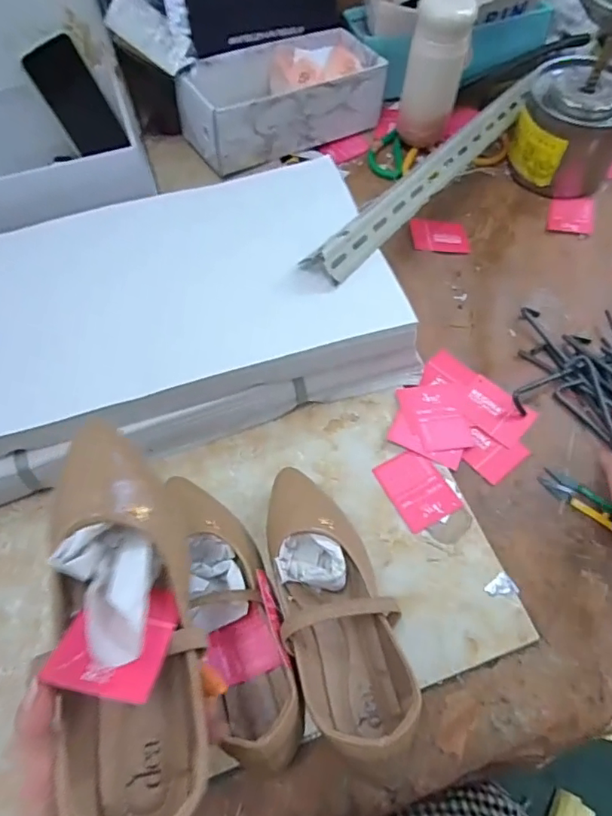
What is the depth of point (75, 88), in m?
0.71
